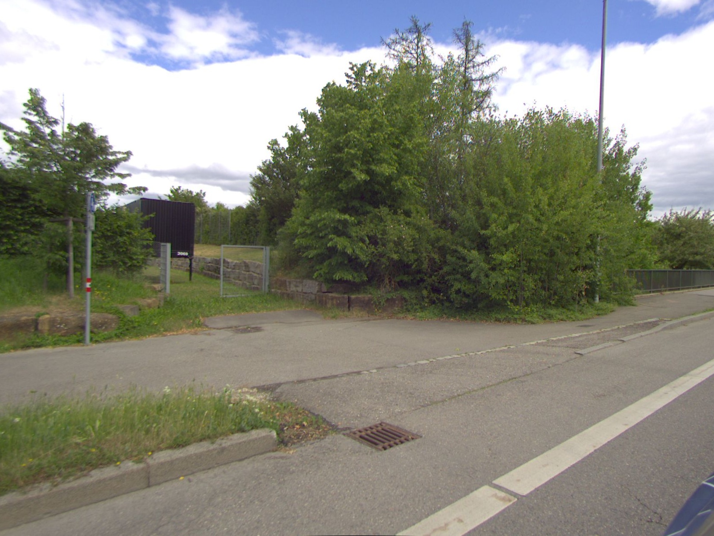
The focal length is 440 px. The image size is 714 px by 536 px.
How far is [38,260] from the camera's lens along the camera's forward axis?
32.1 feet

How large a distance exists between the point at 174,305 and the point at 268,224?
784 inches

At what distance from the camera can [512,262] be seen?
12.3 meters

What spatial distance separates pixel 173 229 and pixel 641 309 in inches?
791

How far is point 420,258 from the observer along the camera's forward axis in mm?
14270

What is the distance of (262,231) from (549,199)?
2433cm

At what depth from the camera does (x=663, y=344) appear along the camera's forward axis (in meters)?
8.38

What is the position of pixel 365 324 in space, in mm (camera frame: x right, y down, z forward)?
(229, 1445, 11834)

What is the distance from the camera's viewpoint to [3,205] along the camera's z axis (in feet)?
38.9

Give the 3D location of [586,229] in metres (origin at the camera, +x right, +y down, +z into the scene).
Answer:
(6.46, -1.03, 12.42)

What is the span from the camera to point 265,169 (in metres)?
28.8

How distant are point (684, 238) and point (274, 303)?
39.7 m

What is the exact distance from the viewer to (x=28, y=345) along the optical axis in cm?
860

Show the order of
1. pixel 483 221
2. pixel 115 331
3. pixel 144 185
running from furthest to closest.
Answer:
pixel 483 221 → pixel 144 185 → pixel 115 331

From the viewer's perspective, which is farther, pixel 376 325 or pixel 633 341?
pixel 376 325

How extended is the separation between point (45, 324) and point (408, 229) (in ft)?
30.9

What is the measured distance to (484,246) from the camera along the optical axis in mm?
13849

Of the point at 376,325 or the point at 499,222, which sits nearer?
the point at 376,325

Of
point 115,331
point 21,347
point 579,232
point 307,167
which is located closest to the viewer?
point 21,347

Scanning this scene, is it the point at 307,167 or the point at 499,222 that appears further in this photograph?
the point at 307,167

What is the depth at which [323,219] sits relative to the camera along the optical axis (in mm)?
13568

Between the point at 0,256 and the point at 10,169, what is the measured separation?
2799 millimetres

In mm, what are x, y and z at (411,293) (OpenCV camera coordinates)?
(1792, 808, 14442)
